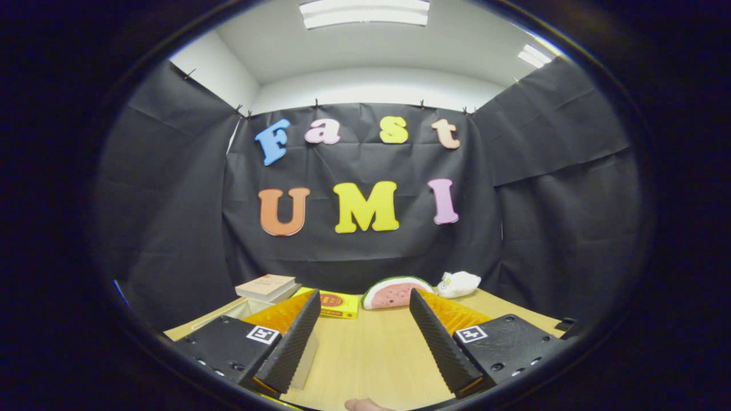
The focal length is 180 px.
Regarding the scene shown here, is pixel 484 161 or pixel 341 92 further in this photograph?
pixel 341 92

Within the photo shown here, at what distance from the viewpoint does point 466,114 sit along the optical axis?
1.117 meters

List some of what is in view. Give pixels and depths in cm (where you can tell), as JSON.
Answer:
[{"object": "light wood table", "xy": [365, 354]}, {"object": "yellow packet", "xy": [336, 305], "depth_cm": 58.8}, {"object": "white plush", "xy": [459, 283], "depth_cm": 63.9}, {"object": "watermelon slice toy", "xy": [395, 291], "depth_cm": 64.5}, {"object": "tan book", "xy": [267, 286], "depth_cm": 60.6}]

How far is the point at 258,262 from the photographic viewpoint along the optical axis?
898mm

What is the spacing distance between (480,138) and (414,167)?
24.29 inches

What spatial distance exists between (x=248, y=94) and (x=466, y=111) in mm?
1953

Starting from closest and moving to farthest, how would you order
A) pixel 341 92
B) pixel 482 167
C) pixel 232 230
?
pixel 232 230, pixel 482 167, pixel 341 92

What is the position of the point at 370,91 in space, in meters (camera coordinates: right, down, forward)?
(0.000, -1.073, 1.176)

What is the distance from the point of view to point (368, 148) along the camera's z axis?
1.056 meters

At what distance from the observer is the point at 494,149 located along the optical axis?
3.186 feet

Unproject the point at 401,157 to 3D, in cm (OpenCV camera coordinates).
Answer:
(18.5, -34.9, 105.9)

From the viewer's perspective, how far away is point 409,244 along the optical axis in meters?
0.981

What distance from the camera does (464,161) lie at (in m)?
1.037

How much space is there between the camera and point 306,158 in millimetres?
1037

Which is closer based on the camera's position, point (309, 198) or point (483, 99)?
point (309, 198)

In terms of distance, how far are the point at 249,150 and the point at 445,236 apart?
1435 mm

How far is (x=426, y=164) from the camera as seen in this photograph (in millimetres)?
1050

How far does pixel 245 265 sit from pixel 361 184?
0.933 m
